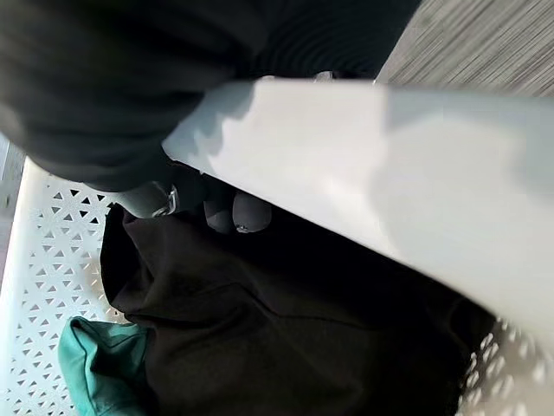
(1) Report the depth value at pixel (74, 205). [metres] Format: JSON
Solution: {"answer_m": 0.170}
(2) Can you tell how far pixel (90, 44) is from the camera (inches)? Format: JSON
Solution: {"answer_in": 1.7}
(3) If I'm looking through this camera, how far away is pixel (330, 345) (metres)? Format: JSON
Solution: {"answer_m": 0.104}
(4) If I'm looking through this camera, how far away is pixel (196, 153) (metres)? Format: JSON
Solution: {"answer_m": 0.076}
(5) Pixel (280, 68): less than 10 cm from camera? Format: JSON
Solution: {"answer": true}
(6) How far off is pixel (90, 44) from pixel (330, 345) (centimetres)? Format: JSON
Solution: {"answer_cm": 11.0}
